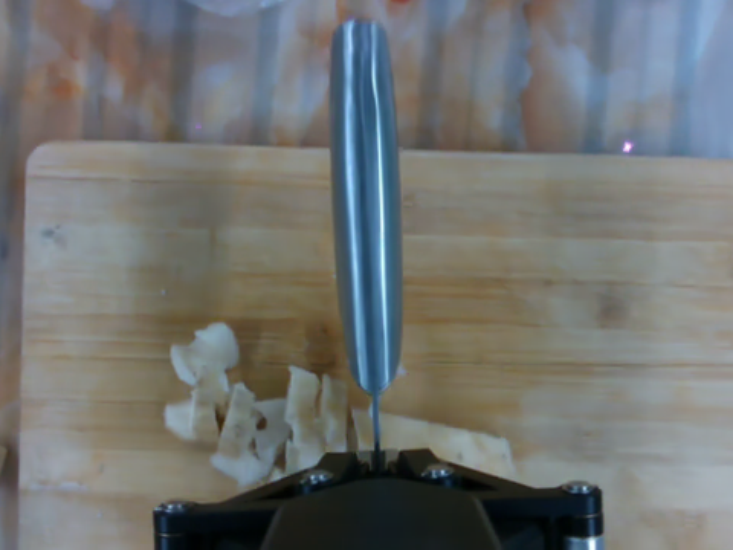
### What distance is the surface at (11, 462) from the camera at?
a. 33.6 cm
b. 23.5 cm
a. 33.6 cm

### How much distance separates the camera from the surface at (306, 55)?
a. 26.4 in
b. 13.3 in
b. 13.3 in

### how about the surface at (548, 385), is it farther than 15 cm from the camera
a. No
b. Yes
b. Yes

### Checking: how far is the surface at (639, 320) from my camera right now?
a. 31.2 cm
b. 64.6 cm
a. 31.2 cm

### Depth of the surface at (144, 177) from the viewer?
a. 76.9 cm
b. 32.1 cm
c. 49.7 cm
b. 32.1 cm

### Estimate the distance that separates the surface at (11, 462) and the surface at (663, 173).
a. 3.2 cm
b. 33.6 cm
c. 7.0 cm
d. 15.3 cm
b. 33.6 cm

